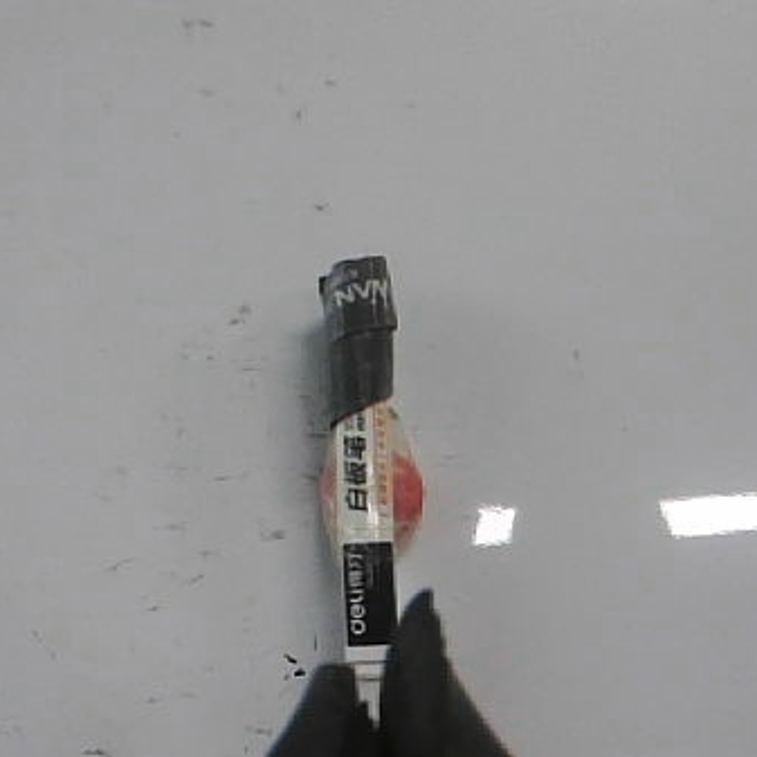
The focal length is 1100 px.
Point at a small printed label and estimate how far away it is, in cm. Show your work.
Position in the image: (369, 573)
Endpoints: (366, 542), (372, 645)
Size in pixels = √((372 - 366)² + (645 - 542)²) = 103 px
Actual size ≈ 3.0 cm
Distance = focal length × actual size / size in pixels = 1100 × 3.0 / 103 = 32.0 cm
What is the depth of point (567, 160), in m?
0.34
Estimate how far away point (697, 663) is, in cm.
32.1
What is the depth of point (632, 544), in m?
0.33
